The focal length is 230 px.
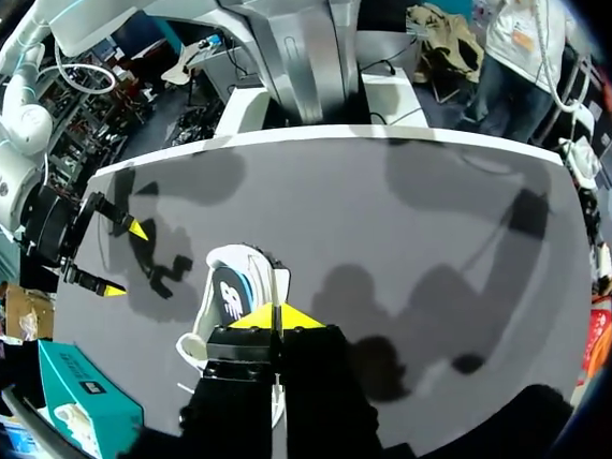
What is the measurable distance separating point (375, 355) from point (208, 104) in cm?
188.3

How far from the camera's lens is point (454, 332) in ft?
0.842

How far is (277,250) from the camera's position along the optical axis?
13.90 inches

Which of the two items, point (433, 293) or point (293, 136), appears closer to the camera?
point (433, 293)

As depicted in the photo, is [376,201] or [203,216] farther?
[203,216]

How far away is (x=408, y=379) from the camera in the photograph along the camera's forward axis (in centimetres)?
24.8

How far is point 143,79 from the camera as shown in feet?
6.421

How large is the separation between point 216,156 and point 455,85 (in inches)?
78.40

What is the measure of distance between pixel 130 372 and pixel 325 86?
3.000 feet

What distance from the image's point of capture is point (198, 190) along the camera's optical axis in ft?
1.417

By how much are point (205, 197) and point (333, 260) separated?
27.7cm

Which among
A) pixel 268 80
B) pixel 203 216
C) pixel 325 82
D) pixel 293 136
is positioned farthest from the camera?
pixel 268 80

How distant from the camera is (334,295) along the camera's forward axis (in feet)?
1.029

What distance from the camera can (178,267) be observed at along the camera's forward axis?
373mm

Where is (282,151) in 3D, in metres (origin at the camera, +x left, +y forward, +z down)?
(0.044, 0.426, -0.152)

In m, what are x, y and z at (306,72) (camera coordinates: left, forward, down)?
(-0.010, 0.528, -0.439)

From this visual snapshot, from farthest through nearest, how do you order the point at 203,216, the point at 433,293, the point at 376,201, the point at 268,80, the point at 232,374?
the point at 268,80
the point at 203,216
the point at 376,201
the point at 433,293
the point at 232,374

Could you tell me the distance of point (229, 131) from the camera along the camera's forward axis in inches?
31.60

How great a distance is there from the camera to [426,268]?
11.84 inches

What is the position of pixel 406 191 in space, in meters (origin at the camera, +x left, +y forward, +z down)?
(-0.168, 0.350, -0.062)

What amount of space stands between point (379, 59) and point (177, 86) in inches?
93.94

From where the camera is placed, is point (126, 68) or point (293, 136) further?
point (126, 68)

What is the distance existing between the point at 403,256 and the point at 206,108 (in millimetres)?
1791
